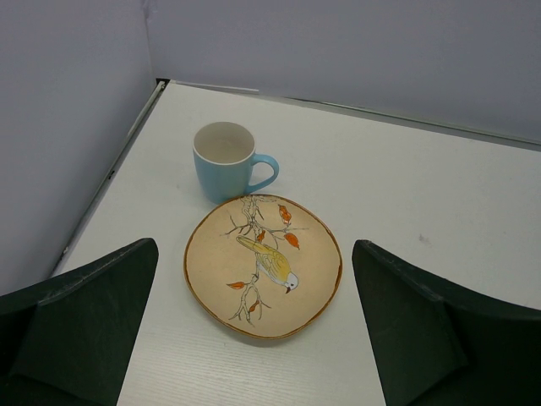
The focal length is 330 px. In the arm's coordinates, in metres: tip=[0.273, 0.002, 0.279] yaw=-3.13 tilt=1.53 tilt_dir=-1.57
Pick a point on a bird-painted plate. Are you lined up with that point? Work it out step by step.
Bird-painted plate: pixel (264, 265)
Spot straight below the gripper: (241, 369)
Offset right in the image ≈ 0.023 m
Offset up in the image ≈ 0.123 m
Image right, in the arm's axes = (cos(yaw), sin(yaw)) = (cos(-3.13), sin(-3.13)) = (-1.000, -0.012)
Image up, in the arm's axes = (-sin(yaw), cos(yaw)) = (0.012, -1.000)
Move = offset right × image right + offset up × image up = 0.023 × (-1.000, -0.012) + 0.123 × (0.012, -1.000) = (-0.022, -0.123) m
Goal = tip + move = (0.273, 0.002) + (-0.022, -0.123) = (0.251, -0.121) m
Distance to move = √((-0.022)² + (-0.123)²) = 0.125 m
Lined up (within 0.02 m)? 0.125 ≥ 0.02, so no
